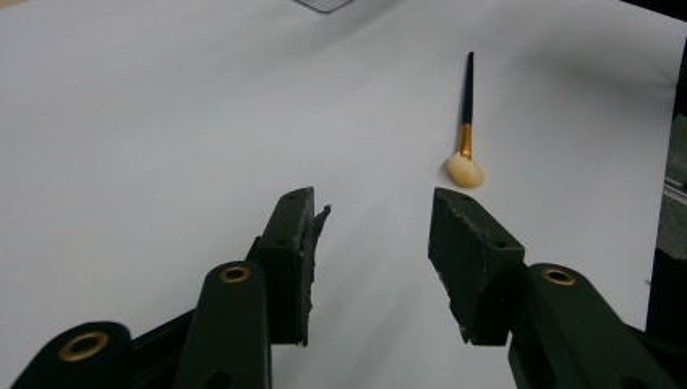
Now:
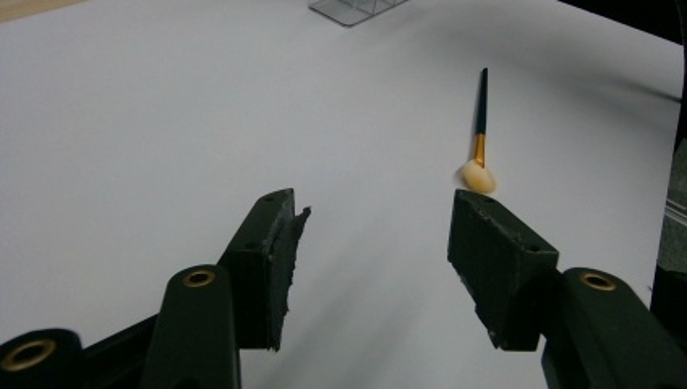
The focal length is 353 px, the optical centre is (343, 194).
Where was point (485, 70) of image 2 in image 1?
[471, 54]
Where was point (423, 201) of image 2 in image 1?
[406, 199]
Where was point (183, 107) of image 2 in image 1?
[149, 109]
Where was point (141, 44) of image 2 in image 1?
[104, 42]
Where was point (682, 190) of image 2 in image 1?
[677, 166]
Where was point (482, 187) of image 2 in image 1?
[468, 181]
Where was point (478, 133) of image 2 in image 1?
[464, 123]
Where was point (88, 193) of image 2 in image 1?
[43, 208]
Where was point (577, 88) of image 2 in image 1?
[568, 70]
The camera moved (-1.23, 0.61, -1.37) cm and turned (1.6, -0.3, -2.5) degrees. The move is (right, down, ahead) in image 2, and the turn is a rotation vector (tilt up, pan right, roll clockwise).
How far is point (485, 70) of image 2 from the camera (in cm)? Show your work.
In image 1: (471, 54)
Lens distortion: small
Corrected for the turn = (471, 54) rotated by (-1.6, 0.3, 2.5) degrees = (477, 71)
Parallax in x = 477 - 485 = -8 px, too small to triangulate
Depth by eye ≈ 33.2 cm
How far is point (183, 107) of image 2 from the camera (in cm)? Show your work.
In image 1: (149, 109)
Lens distortion: small
Corrected for the turn = (149, 109) rotated by (-1.6, 0.3, 2.5) degrees = (156, 111)
Parallax in x = 156 - 183 = -27 px
Pixels from centre = 156 - 343 = -187 px
Depth = (focal length * move right - pixels from centre * move ahead) / parallax = (353 * (-1.23) - (-187) * (-1.37)) / (-27) = (-434.19 - 256.19) / (-27) = -690.38 / (-27) = 25.6 cm
